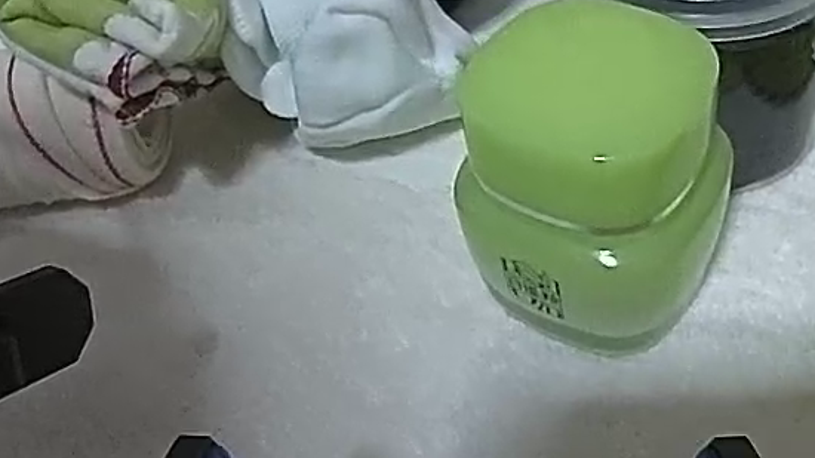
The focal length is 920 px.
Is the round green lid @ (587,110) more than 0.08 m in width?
No.
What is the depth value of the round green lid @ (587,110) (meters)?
About 0.166 m.
